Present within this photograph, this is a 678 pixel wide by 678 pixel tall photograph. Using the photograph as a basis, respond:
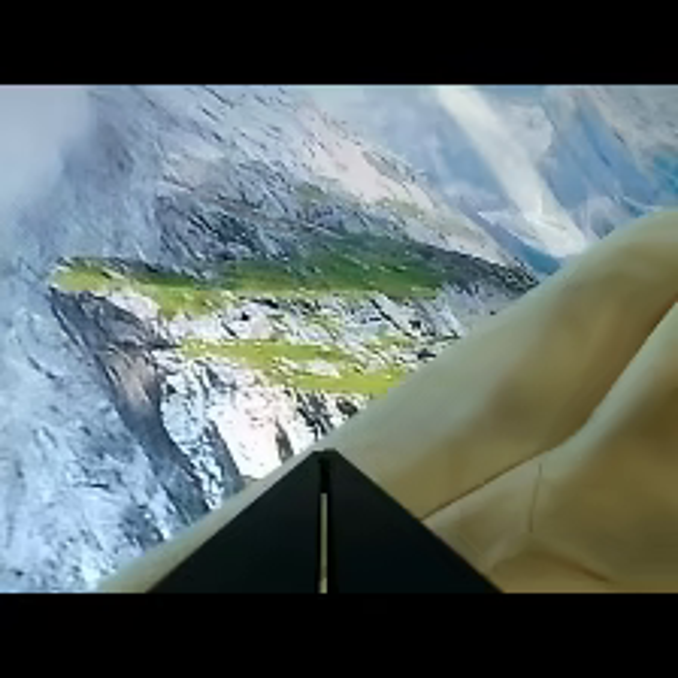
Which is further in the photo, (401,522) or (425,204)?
(425,204)

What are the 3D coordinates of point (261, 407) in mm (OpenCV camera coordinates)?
(-25, 26, 342)

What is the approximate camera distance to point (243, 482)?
329mm

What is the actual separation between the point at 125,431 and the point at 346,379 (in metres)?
0.107

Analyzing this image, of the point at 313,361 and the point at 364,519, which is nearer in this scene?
the point at 364,519

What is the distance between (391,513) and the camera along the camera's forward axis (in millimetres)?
123

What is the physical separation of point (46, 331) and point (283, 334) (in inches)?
4.31

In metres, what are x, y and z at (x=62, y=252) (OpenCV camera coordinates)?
(-0.120, -0.047, 0.345)

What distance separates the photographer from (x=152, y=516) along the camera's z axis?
314 millimetres

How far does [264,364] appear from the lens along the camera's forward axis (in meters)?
0.349

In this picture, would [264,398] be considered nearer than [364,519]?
No

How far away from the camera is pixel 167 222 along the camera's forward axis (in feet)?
1.187

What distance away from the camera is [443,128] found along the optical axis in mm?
417

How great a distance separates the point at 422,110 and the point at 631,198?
0.135m

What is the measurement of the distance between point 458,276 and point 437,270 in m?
0.012

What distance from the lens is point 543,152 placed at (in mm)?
426

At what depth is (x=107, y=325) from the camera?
339 mm

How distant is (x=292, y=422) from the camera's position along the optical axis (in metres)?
0.343

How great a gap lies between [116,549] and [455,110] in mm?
301

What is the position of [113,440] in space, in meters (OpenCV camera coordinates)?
(-0.089, 0.040, 0.321)

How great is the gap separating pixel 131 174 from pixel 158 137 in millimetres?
26
